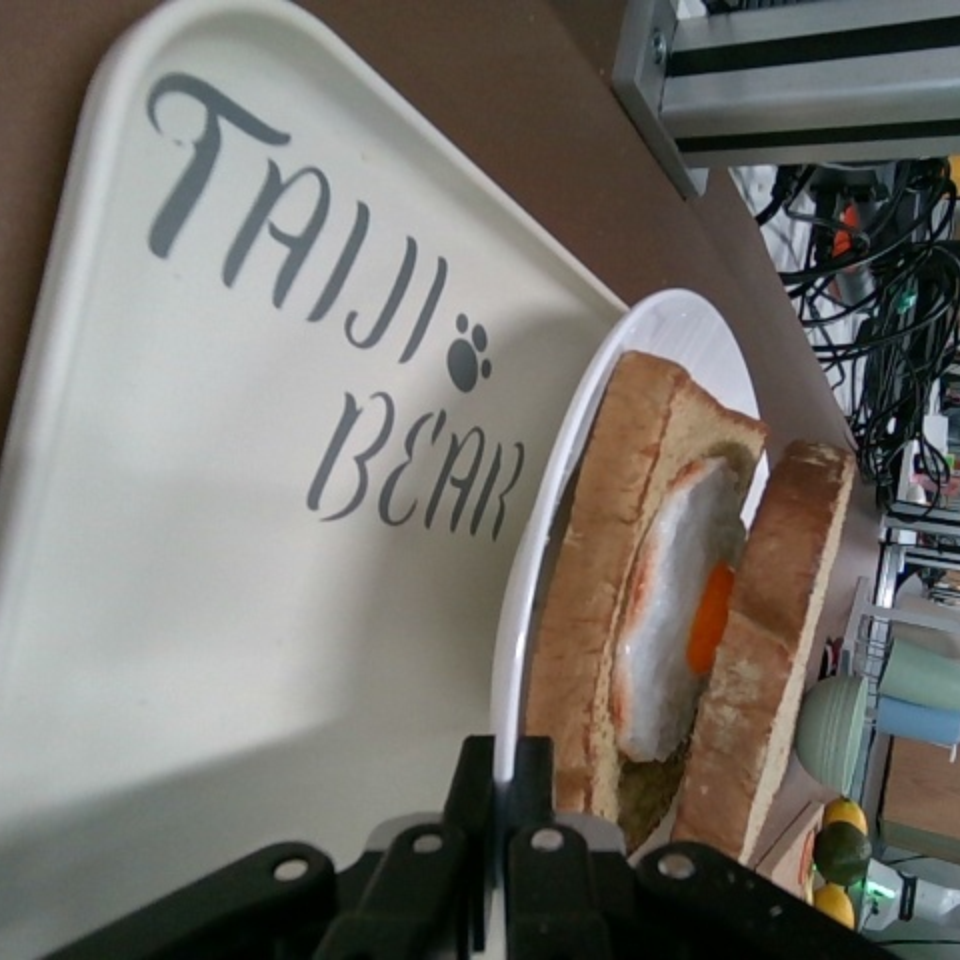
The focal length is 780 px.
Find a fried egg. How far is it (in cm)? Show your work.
Pixel: (693, 539)
Opposite edges: (633, 758), (715, 459)
Span in pixels = √((715 − 633)² + (758 − 459)²) = 310 px
Actual span ≈ 8.1 cm
Distance = focal length × actual span ÷ span in pixels = 780 × 8.1 ÷ 310 = 20.4 cm
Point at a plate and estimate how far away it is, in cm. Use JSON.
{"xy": [675, 325], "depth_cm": 21.8}
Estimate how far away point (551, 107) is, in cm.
22.4
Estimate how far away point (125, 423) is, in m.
0.123
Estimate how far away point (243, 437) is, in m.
0.144
